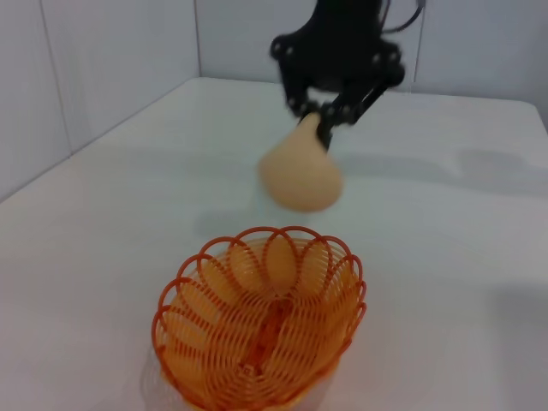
### Tell me how far it is between the surface at (114,345) and the surface at (128,32).
Approx. 0.47 m.

### Does the surface at (441,274) lie farther from the camera than the surface at (114,345)? Answer yes or no.
Yes.

### Along the viewing direction, how far away is the surface at (44,341)?
Approx. 0.36 m.

### Let me know the depth of the surface at (128,32).
Approx. 0.68 m.

### What's the z-distance of the surface at (469,384) from the camera?
Approx. 0.33 m.

### I'd like the distance from the camera to the surface at (526,134).
Approx. 0.69 m.

### Report the depth value at the surface at (118,87).
Approx. 0.69 m.

